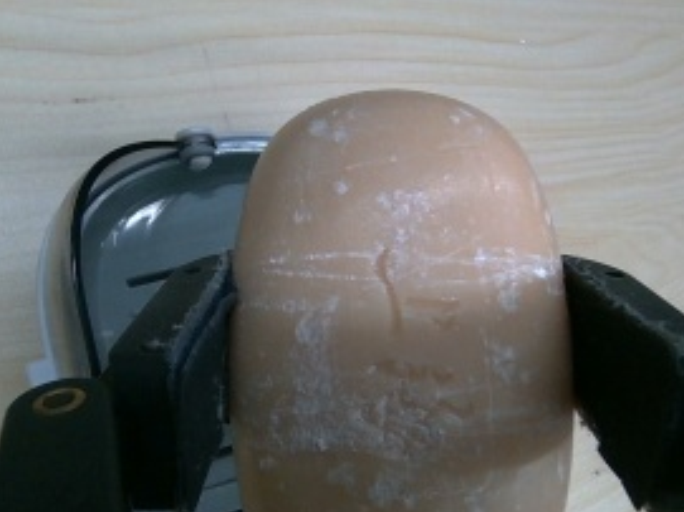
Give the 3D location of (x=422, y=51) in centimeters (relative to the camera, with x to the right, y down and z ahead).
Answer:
(3.7, -9.3, 25.0)

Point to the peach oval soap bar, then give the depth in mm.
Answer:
[400,324], 73 mm

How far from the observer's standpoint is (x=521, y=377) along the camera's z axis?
7.5cm

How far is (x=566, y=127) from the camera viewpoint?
28.4 centimetres

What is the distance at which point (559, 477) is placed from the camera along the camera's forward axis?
0.256 feet

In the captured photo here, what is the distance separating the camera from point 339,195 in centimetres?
7.9

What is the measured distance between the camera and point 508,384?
7.4 cm

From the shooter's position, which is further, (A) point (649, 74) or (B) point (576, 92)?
(A) point (649, 74)

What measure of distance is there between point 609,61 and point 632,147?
0.174 ft

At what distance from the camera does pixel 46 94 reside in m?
0.174

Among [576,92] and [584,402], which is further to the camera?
[576,92]

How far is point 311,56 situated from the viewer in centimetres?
22.3

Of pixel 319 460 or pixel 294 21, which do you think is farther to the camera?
pixel 294 21

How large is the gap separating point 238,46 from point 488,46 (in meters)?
0.131

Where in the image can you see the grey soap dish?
[129, 228]

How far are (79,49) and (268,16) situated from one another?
73 millimetres

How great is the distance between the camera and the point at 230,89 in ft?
0.667

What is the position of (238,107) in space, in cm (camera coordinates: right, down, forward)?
(-3.8, -5.5, 20.3)

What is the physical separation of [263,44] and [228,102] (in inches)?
1.22
